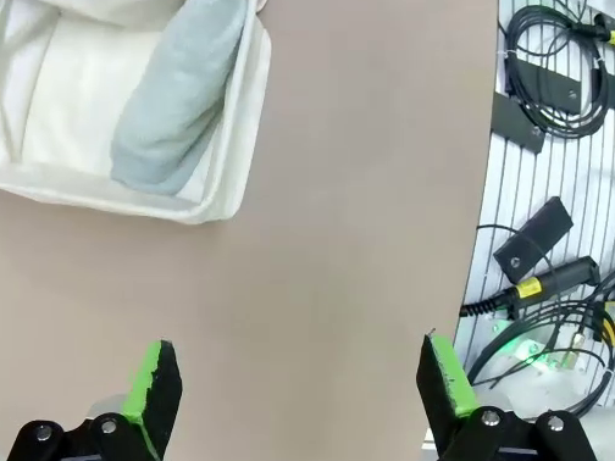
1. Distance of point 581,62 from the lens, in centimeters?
~63 centimeters.
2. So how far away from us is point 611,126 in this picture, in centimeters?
~65 centimeters.
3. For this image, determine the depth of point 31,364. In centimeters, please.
~45 centimeters.
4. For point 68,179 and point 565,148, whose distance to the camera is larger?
Point 565,148.
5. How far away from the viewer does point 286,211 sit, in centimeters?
~47 centimeters.
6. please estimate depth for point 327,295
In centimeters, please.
~48 centimeters.
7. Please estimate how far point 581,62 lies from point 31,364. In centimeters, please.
~96 centimeters.
